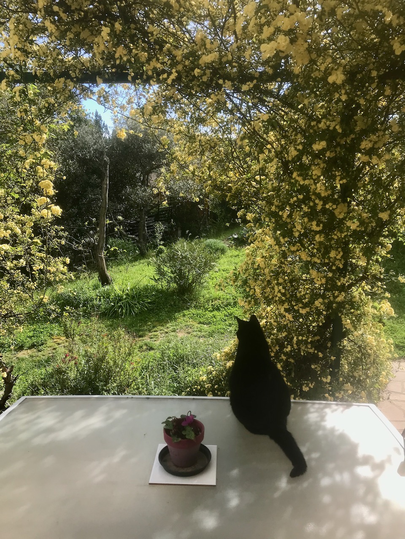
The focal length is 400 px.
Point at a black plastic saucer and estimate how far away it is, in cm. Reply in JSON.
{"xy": [190, 469], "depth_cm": 101.5}
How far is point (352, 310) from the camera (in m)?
1.438
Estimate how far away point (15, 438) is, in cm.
112.7
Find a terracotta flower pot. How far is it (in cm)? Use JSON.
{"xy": [184, 448], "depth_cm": 99.9}
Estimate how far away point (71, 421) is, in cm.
118.4
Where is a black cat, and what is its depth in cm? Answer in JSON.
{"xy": [261, 392], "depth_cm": 107.3}
